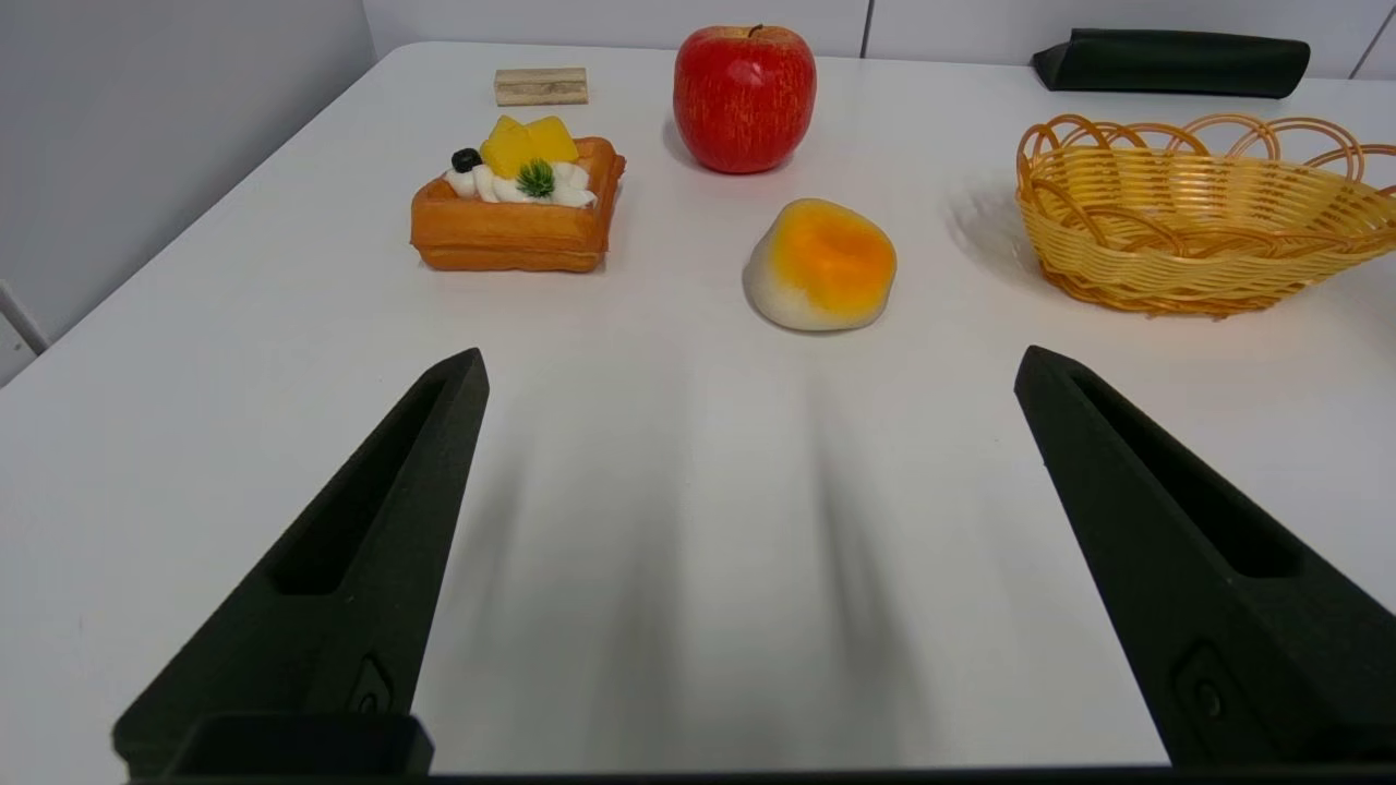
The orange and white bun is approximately 2.3in in width.
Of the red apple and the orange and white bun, the orange and white bun is less tall.
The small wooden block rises 0.6in from the table.
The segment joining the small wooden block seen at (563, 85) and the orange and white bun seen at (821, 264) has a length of 11.3in.
